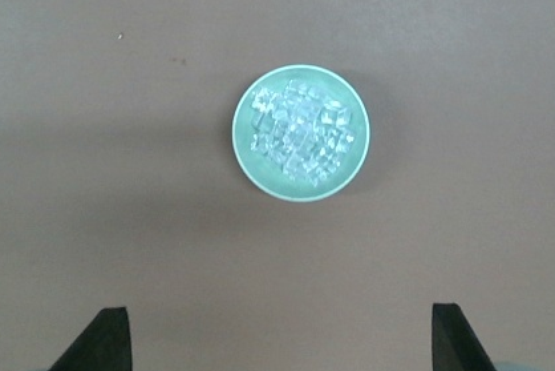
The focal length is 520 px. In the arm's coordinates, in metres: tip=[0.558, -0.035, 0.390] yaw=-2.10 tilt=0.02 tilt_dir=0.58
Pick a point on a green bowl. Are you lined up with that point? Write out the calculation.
Green bowl: pixel (266, 174)
Going straight down, the gripper lands at: (308, 146)
Error right in the image ≈ -0.044 m
Error up in the image ≈ -0.028 m
Image right, in the arm's axes = (cos(yaw), sin(yaw)) = (cos(-2.10), sin(-2.10)) = (-0.505, -0.863)
Image up, in the arm's axes = (-sin(yaw), cos(yaw)) = (0.863, -0.505)
Move = error right * image right + error up * image up = -0.044 * (-0.505, -0.863) + (-0.028) * (0.863, -0.505) = (-0.002, 0.052) m
New position = tip + move = (0.558, -0.035) + (-0.002, 0.052) = (0.556, 0.017) m
Distance to move = sqrt((-0.002)^2 + 0.052^2) = 0.052 m
Lined up (within 0.02 m)? 0.052 >= 0.02, so no
